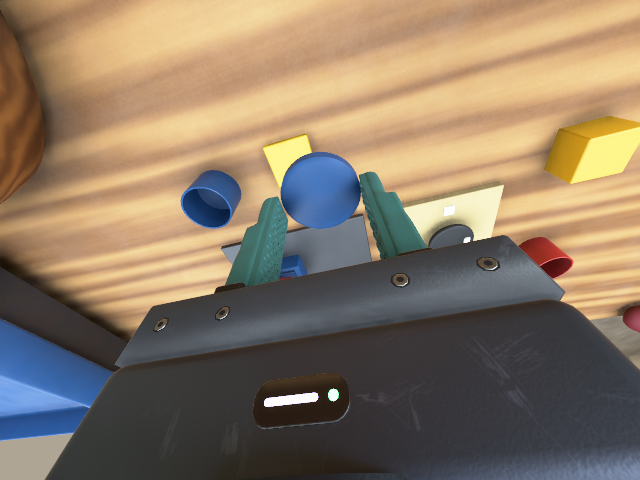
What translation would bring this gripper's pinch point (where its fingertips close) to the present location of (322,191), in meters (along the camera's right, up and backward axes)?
(0.001, 0.004, 0.004)

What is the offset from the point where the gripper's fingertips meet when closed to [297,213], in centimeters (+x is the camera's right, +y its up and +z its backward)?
(-1.6, -0.9, -0.6)

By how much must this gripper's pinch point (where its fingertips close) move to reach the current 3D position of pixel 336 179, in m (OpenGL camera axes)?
(0.009, 0.010, 0.010)

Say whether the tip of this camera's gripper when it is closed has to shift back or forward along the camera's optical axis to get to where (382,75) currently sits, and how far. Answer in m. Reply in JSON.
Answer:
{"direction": "forward", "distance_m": 0.073}

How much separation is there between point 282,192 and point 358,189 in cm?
4.8

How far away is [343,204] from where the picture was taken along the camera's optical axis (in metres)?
0.152

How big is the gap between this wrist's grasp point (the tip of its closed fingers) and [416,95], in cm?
17.6

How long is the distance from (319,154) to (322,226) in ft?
0.160

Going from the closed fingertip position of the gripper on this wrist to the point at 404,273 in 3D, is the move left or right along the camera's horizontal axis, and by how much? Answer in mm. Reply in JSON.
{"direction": "right", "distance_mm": 21}

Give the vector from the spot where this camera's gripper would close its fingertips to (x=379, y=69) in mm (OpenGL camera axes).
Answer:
(56, 136, -70)

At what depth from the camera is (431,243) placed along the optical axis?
32.3cm

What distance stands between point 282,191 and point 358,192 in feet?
0.159

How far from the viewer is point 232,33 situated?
203 millimetres

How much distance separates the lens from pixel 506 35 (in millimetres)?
206

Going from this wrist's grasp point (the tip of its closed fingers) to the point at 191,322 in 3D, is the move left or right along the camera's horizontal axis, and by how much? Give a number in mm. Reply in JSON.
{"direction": "left", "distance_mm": 38}

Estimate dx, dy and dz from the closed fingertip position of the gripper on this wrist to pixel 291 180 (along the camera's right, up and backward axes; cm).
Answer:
(-1.8, 0.9, 0.9)

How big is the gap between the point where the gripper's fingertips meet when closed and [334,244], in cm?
20.3

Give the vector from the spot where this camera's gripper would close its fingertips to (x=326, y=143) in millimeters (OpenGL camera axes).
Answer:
(7, 83, -113)

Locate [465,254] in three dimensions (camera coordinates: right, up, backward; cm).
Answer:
(3.7, -0.4, -6.0)

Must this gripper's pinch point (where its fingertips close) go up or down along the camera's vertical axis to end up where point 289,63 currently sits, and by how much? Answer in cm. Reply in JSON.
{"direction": "up", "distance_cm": 13.8}
